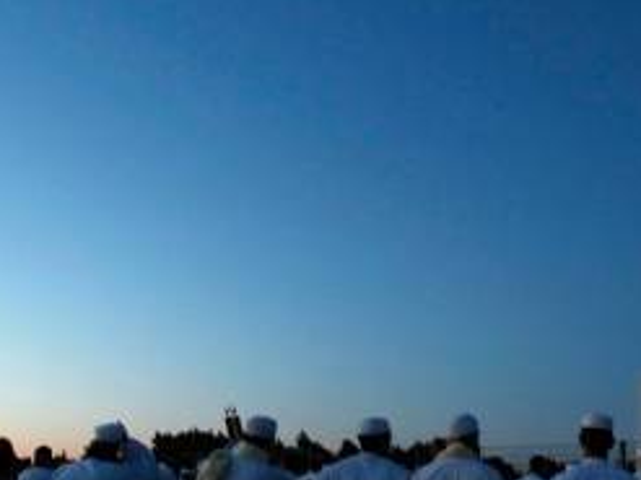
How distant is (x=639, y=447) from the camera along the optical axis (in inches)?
395

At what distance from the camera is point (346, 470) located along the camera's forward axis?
295 inches

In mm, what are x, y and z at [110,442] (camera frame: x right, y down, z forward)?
(-1416, 1400, 7504)

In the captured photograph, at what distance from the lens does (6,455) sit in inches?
311

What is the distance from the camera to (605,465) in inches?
271

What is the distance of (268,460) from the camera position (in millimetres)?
7564

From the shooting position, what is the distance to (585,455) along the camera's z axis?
23.4 feet

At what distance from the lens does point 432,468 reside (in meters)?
7.06

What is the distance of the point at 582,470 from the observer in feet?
22.4

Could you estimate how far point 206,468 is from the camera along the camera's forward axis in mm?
7351
